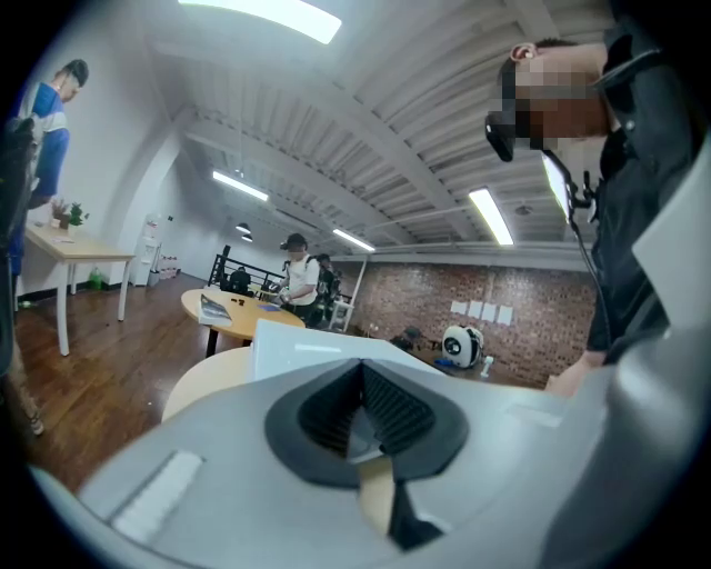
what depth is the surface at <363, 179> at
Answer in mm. 2503mm
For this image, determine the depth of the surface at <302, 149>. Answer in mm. 2101mm
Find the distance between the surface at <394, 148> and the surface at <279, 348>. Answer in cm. 201.6cm
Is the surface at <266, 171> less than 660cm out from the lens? Yes
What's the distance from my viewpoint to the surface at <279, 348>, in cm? 26.4cm
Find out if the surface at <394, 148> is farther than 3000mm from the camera No
